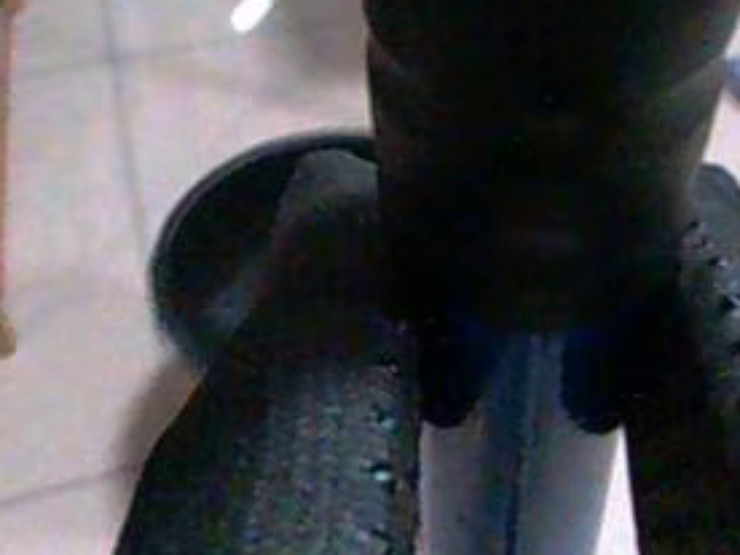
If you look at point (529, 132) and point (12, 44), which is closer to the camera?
point (529, 132)

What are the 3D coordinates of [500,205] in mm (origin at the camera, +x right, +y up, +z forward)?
(8, 5, 67)

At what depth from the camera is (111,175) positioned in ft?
3.631

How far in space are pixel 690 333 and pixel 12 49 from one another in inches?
49.81

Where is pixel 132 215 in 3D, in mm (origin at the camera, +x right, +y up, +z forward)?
(-230, 63, 1071)

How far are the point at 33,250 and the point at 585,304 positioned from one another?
1.027 meters

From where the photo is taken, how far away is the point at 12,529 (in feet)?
2.876

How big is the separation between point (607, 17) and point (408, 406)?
2.7 centimetres

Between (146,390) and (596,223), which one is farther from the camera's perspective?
(146,390)

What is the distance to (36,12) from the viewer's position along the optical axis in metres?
1.278

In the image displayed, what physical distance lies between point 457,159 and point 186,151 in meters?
1.085

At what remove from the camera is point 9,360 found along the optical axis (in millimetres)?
971

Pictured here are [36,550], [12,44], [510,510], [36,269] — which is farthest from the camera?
[12,44]

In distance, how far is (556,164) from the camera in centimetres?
6.4

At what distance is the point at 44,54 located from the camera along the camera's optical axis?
1228 mm

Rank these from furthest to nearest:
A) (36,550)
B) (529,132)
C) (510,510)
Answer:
1. (36,550)
2. (510,510)
3. (529,132)

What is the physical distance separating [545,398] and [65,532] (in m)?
0.847

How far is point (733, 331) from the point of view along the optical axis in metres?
0.070

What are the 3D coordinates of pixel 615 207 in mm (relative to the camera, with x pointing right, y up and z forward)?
(16, 4, 68)

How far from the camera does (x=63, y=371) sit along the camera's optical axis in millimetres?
962

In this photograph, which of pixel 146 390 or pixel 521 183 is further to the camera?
pixel 146 390

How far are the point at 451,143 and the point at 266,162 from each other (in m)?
0.712

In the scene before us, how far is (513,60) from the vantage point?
60 mm
